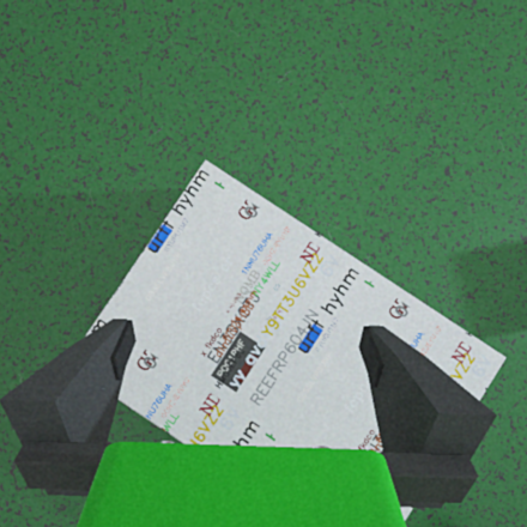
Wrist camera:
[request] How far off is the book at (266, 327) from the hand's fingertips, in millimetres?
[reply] 44 mm
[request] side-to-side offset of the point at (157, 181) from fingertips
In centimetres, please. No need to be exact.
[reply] left: 5 cm
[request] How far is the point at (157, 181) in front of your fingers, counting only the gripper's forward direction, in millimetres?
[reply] 109 mm
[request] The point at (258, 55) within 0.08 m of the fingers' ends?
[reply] no
